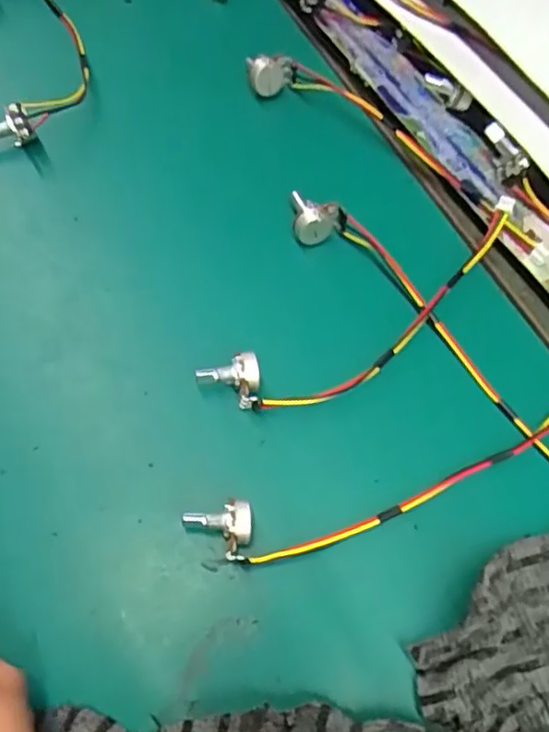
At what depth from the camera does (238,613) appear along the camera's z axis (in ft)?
0.718

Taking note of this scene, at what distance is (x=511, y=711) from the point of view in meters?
0.209

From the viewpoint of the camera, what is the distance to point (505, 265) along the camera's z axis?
0.948 ft

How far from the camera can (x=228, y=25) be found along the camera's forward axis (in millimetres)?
348

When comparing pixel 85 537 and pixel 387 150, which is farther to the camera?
pixel 387 150

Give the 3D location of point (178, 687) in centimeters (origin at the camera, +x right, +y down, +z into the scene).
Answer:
(-3.3, 11.0, 20.7)

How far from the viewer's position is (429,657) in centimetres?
20.2

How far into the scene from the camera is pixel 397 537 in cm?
23.3

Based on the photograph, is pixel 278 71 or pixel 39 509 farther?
pixel 278 71

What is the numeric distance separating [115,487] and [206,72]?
228 millimetres

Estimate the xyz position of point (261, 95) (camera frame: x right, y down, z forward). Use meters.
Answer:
(-0.007, -0.134, 0.321)

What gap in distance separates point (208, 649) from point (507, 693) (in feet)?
0.341

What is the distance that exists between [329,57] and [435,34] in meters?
0.052

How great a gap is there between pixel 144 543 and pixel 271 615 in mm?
53

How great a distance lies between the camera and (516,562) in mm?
223

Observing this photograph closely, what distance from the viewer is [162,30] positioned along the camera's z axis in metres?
0.351

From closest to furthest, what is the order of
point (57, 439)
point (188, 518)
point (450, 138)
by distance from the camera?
point (188, 518) < point (57, 439) < point (450, 138)

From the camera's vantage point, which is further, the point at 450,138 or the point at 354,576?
the point at 450,138

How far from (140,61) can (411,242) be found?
0.172 metres

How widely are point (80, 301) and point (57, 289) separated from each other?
0.011 m

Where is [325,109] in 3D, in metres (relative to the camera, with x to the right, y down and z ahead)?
(0.024, -0.124, 0.312)

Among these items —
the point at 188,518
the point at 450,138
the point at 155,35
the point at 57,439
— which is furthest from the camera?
the point at 155,35

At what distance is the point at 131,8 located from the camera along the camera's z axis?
0.358 meters
